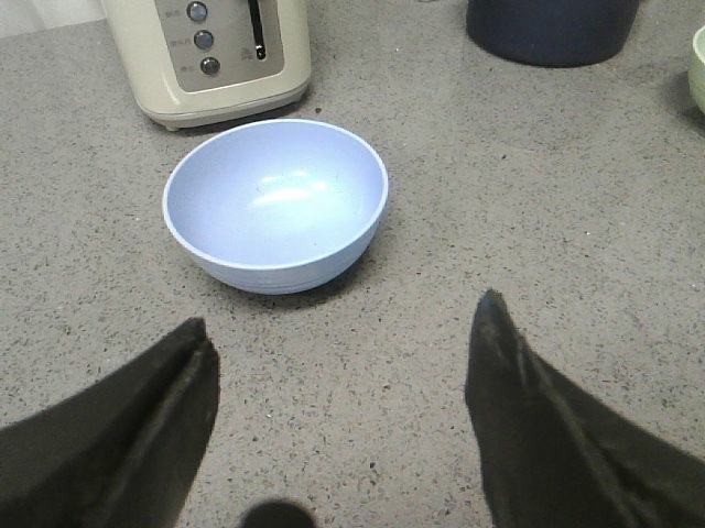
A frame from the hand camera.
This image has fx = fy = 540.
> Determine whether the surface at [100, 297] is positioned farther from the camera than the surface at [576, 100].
no
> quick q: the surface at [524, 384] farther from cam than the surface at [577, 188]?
no
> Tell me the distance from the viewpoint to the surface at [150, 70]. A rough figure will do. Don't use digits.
forty centimetres
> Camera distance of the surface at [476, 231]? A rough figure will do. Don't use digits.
thirty-seven centimetres
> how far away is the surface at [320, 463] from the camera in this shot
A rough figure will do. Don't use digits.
twenty-seven centimetres
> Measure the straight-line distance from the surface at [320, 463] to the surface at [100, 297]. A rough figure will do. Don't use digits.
eighteen centimetres
